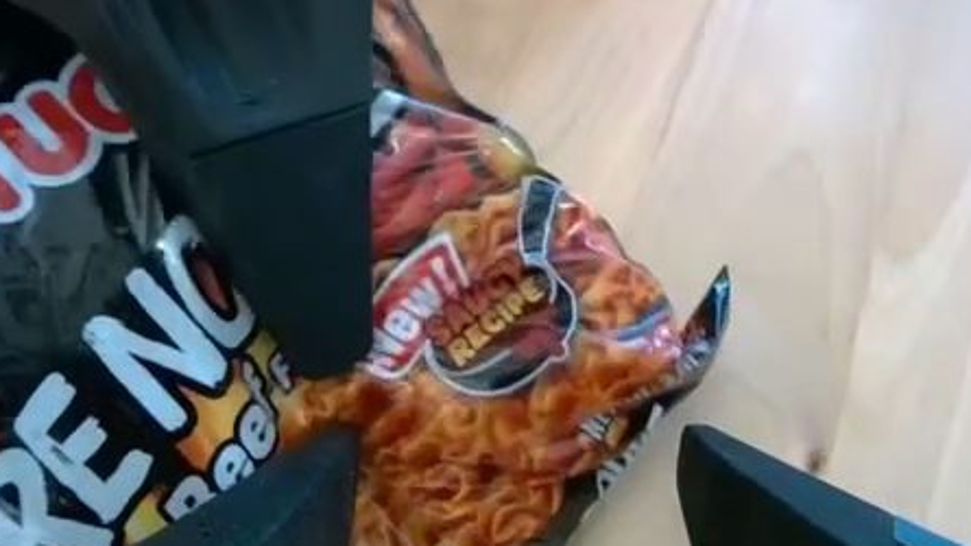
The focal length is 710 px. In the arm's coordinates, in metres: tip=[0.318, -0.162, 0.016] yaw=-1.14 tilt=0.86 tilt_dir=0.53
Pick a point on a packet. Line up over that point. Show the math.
Packet: pixel (398, 343)
Where the gripper would land: (514, 451)
Gap right in the picture ≈ -0.017 m
Gap up in the picture ≈ 0.012 m
Picture right, in the arm's axes = (cos(yaw), sin(yaw)) = (cos(-1.14), sin(-1.14)) = (0.418, -0.909)
Picture up, in the arm's axes = (-sin(yaw), cos(yaw)) = (0.909, 0.418)
Move = gap right · picture right + gap up · picture up = -0.017 · (0.418, -0.909) + 0.012 · (0.909, 0.418) = (0.004, 0.020) m
Target = tip + move = (0.318, -0.162) + (0.004, 0.020) = (0.322, -0.142) m
Distance to move = √(0.004² + 0.020²) = 0.02040 m
Already lined up (within 0.02 m)? 0.02040 ≥ 0.02, so no
